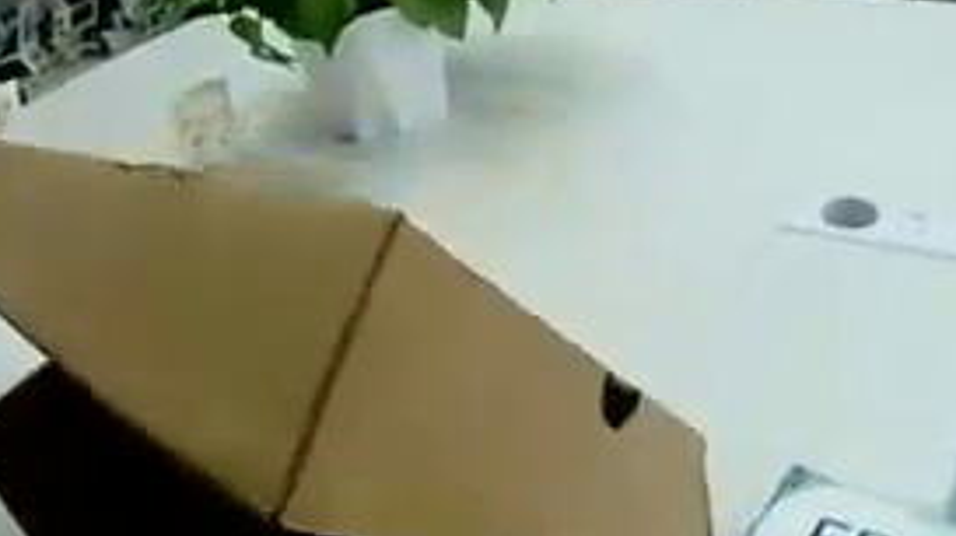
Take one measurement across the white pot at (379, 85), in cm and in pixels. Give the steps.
Actual size ≈ 13.3 cm
Edge pixels: (316, 97), (442, 55)
Apparent size = √((442 - 316)² + (97 - 55)²) = 133 px
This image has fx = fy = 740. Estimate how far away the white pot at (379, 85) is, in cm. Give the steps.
Depth = focal length × actual size / apparent size = 740 × 13.3 / 133 = 74.0 cm
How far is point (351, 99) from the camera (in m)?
0.702
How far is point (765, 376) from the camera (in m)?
0.350
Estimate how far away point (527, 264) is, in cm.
48.1
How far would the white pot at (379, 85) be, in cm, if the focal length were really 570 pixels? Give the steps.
Depth = focal length × actual size / apparent size = 570 × 13.3 / 133 = 57.0 cm
